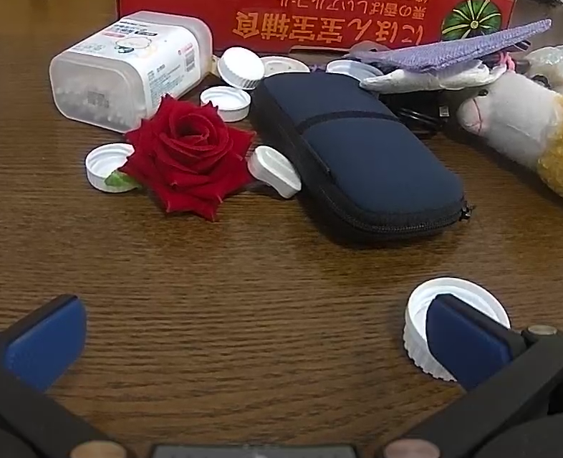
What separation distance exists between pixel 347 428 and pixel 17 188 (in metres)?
0.188

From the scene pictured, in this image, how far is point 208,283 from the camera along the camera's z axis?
0.215 m

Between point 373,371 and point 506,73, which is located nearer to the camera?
point 373,371

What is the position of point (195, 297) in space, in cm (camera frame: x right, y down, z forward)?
(-3.3, 2.7, 20.8)

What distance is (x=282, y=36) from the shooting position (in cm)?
39.2

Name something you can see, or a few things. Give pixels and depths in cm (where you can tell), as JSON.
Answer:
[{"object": "loose white cap", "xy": [417, 330]}, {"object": "clear plastic tub", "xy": [129, 64]}, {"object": "open red cardboard box", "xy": [311, 4], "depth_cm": 37.7}, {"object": "navy zip pouch", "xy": [354, 158], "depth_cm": 24.5}]

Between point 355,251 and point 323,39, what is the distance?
0.734 ft

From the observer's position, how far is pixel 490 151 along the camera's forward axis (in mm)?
328

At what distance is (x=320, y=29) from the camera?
39.2cm

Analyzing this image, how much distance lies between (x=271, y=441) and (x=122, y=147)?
16.5 cm

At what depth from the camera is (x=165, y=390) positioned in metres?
0.174

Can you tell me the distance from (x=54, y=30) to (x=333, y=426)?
15.23 inches

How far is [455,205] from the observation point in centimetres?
23.9

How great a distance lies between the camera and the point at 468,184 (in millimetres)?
293

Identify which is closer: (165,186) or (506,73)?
(165,186)

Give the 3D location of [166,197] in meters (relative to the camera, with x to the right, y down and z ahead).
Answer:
(-0.051, -0.014, 0.233)

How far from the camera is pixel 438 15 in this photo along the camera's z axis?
39.9 cm
